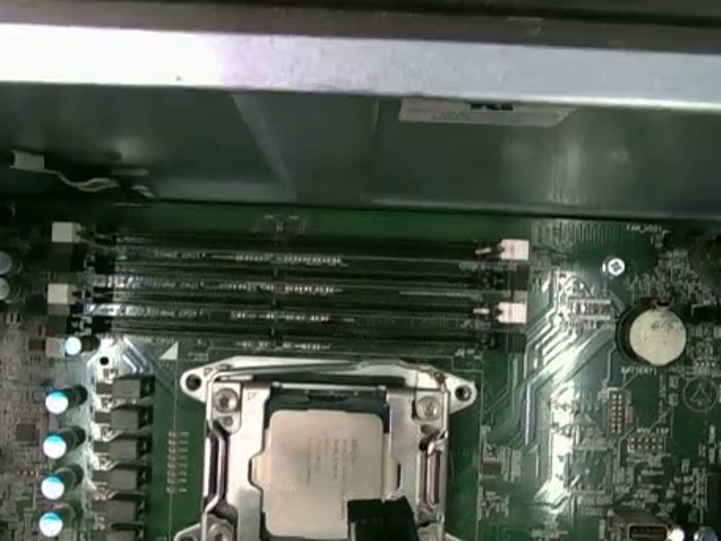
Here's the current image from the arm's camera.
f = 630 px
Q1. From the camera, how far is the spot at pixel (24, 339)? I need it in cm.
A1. 21.5cm

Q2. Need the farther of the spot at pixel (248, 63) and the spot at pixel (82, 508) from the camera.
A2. the spot at pixel (82, 508)

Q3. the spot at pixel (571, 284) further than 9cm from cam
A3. yes

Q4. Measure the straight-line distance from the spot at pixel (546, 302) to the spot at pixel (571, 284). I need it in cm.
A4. 1.1cm

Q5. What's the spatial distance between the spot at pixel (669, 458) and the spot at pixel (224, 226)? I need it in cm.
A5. 17.7cm

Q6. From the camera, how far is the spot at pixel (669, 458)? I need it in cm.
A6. 22.1cm

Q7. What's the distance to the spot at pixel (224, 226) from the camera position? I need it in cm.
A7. 21.9cm

